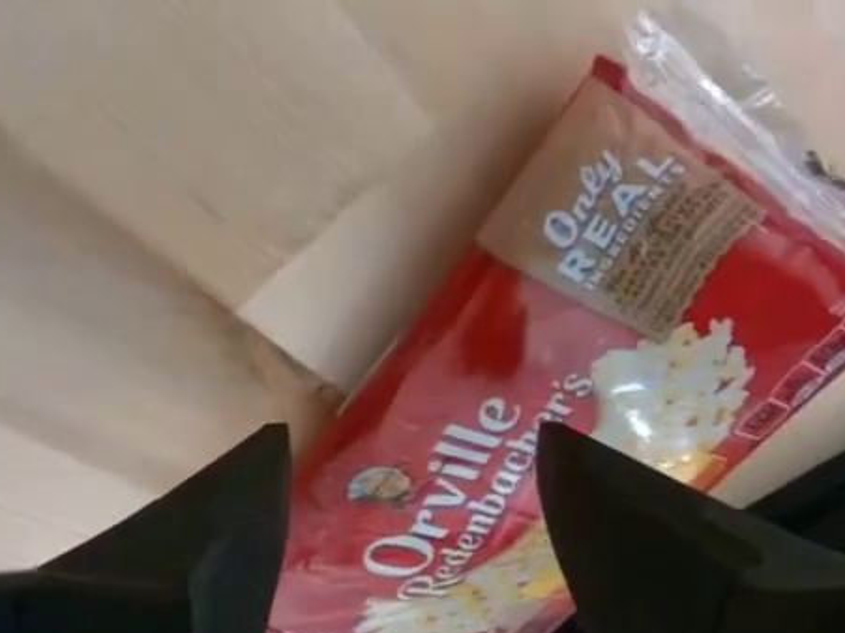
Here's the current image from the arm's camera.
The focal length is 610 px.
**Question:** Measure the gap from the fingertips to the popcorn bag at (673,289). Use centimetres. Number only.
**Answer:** 5

